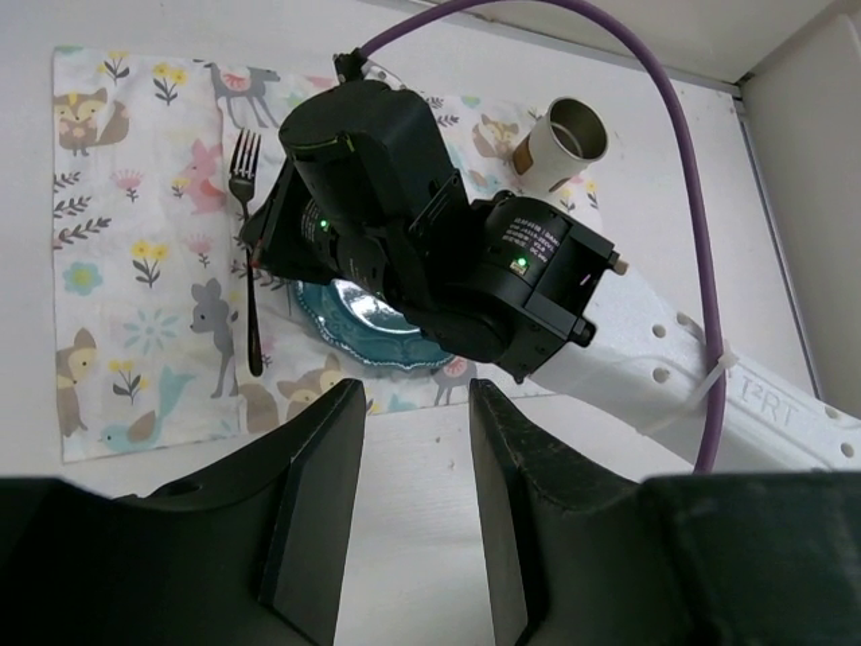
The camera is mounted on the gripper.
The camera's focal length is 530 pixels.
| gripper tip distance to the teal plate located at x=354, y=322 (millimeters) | 329 |
